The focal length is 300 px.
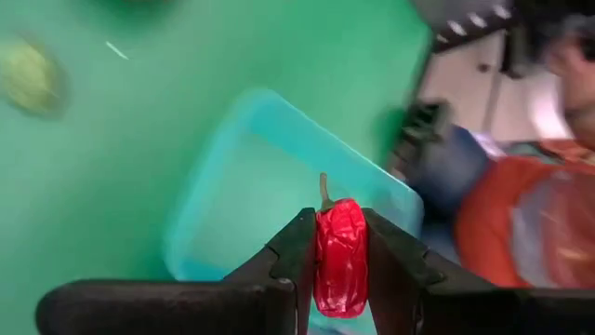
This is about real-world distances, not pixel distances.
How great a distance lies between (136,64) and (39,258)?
140 millimetres

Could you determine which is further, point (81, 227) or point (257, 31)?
point (257, 31)

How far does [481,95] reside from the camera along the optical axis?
6.289 ft

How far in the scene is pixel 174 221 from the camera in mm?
228

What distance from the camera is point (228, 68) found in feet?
0.83

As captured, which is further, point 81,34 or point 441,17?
point 441,17

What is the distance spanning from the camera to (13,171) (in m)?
0.18

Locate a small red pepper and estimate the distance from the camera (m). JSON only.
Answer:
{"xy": [339, 255], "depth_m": 0.089}

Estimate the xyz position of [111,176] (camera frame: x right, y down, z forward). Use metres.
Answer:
(-0.130, 0.004, 0.206)

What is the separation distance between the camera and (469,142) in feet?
2.40

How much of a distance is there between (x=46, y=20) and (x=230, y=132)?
13.6 centimetres

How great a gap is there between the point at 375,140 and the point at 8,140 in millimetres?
318

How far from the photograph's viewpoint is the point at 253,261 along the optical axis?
6.9 cm

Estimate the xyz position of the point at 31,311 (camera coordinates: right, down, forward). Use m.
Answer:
(-0.162, 0.085, 0.179)

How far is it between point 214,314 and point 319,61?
1.003 feet

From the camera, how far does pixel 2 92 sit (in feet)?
0.57

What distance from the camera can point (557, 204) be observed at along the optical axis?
0.56 metres

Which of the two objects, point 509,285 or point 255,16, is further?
point 509,285

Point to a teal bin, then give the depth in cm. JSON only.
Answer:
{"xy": [250, 186], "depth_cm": 26.1}
